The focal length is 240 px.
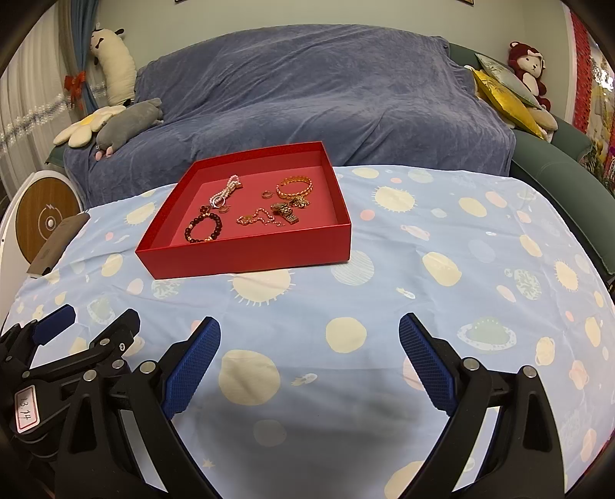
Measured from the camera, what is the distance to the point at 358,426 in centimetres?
13.5

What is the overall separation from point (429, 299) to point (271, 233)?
0.166 meters

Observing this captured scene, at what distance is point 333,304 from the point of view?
0.716ft

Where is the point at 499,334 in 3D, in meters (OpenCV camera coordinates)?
(0.190, 0.085, 0.166)

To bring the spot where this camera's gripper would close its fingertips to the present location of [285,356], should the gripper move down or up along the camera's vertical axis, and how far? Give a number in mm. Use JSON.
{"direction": "down", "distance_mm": 53}

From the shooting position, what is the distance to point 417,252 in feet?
0.821

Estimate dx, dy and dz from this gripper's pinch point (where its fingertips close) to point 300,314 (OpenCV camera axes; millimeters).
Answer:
(-8, 24, 83)

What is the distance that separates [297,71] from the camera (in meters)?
0.929

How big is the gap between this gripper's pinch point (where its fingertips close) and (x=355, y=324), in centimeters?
8.8

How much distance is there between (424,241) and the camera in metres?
0.263

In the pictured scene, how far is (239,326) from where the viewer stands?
0.206m

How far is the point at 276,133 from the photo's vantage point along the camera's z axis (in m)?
0.752

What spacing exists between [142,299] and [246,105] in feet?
3.388

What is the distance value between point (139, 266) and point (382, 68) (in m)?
1.338

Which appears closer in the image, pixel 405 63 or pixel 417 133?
pixel 417 133

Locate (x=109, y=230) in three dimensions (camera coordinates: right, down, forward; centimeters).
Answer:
(-38.6, -3.7, 34.0)

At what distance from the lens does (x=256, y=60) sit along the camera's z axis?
2.978 feet

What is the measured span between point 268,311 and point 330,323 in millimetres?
58

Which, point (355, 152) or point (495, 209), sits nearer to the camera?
point (495, 209)

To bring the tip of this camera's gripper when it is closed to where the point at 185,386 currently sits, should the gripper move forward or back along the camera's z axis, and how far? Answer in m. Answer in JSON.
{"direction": "back", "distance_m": 0.063}

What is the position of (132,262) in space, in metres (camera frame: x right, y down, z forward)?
(-0.255, 0.019, 0.275)

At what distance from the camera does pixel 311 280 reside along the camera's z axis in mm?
240

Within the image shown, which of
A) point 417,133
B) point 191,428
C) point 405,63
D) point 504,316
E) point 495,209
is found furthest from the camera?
point 405,63

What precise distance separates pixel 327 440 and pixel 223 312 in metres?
0.151

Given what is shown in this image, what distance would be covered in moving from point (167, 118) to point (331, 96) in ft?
3.100

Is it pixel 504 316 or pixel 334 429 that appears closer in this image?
pixel 334 429

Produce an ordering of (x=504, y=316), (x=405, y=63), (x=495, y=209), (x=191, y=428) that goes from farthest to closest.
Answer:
(x=405, y=63) → (x=495, y=209) → (x=504, y=316) → (x=191, y=428)
